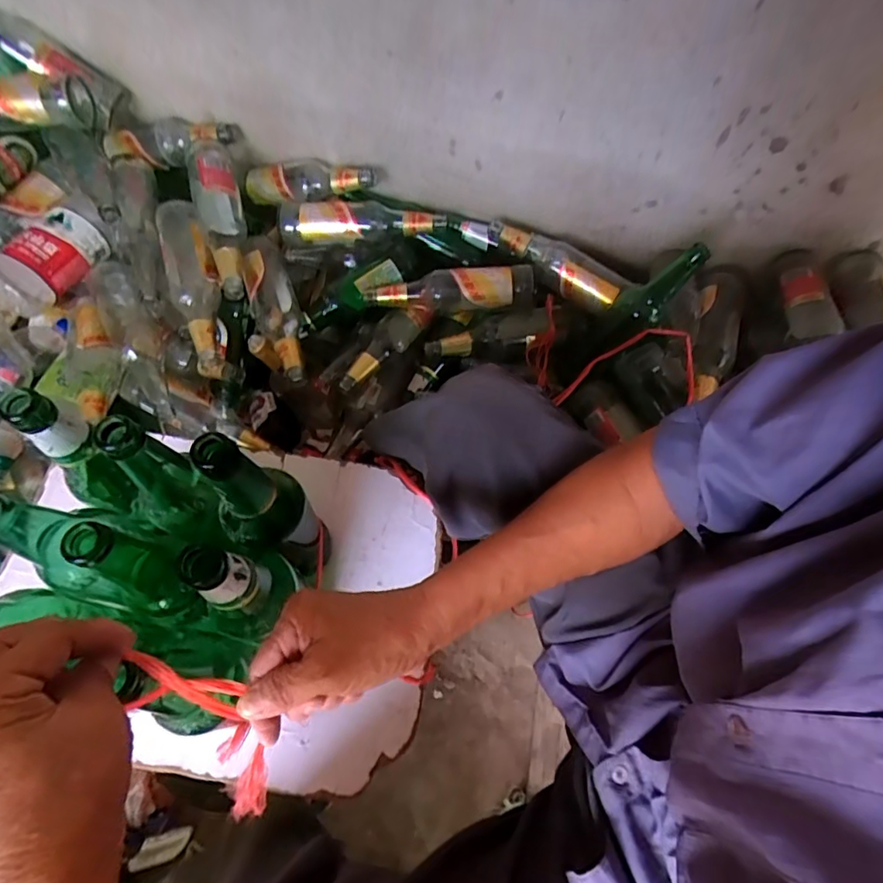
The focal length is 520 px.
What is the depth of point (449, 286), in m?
0.77
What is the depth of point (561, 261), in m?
0.79
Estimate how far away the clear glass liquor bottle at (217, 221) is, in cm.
77.3
